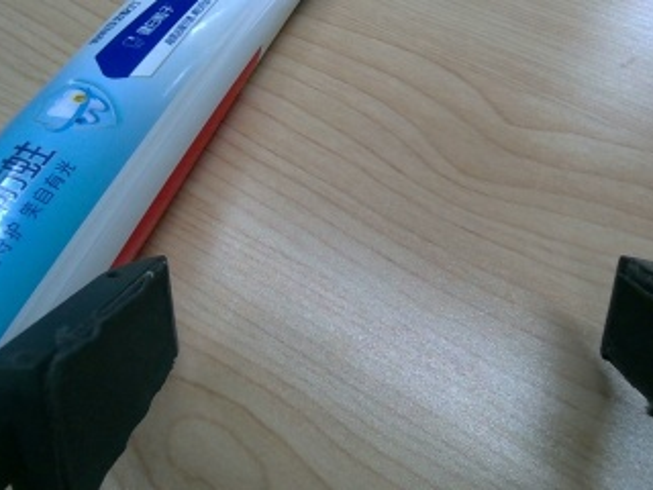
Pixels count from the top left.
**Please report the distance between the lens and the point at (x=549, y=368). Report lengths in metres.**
Somewhere near 0.099 m.

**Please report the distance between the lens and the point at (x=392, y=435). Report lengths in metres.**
Somewhere near 0.096 m.

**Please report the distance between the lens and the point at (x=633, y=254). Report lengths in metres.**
Somewhere near 0.110 m.

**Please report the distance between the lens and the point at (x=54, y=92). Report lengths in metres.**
Somewhere near 0.104 m.

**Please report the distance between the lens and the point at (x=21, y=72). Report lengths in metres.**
Somewhere near 0.162 m.

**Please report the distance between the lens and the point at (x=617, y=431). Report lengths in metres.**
Somewhere near 0.092 m.

